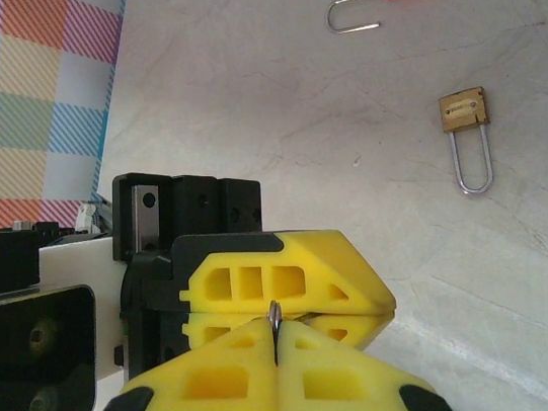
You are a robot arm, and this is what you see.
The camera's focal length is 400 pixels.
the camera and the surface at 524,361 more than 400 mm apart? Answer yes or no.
No

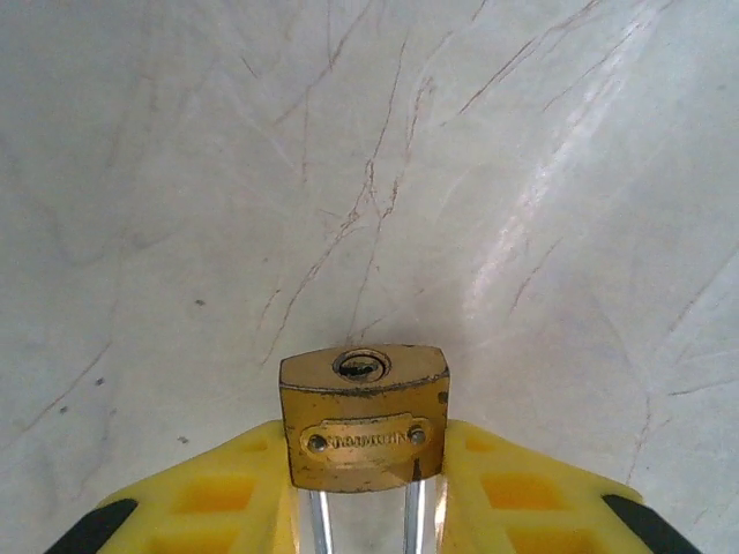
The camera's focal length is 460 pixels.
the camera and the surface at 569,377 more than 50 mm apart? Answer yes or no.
Yes

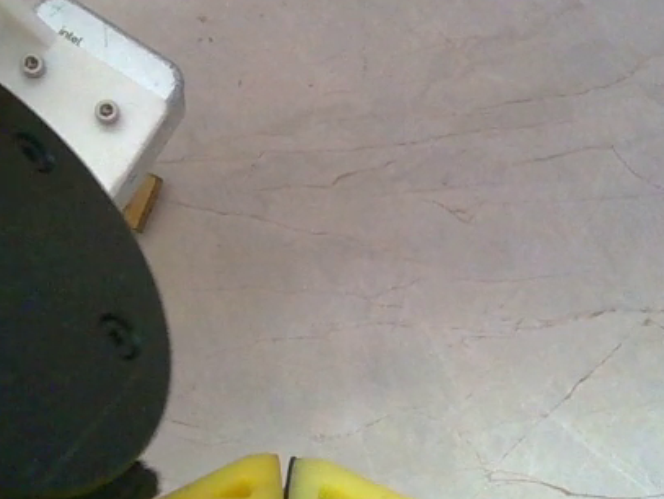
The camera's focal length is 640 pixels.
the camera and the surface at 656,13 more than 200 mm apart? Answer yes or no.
Yes

